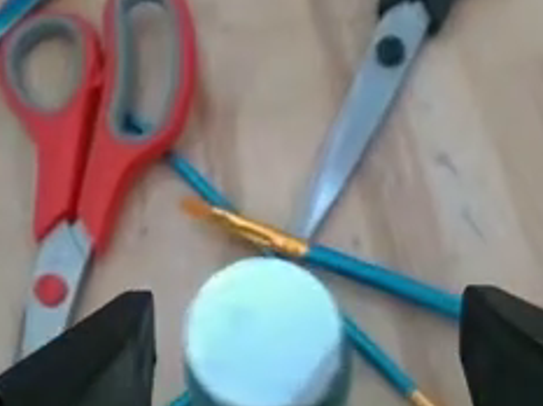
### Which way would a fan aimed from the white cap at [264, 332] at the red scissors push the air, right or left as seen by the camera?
left

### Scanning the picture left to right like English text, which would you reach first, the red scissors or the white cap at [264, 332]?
the red scissors

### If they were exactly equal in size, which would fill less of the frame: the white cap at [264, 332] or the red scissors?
the red scissors

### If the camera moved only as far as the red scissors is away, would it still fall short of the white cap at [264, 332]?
no

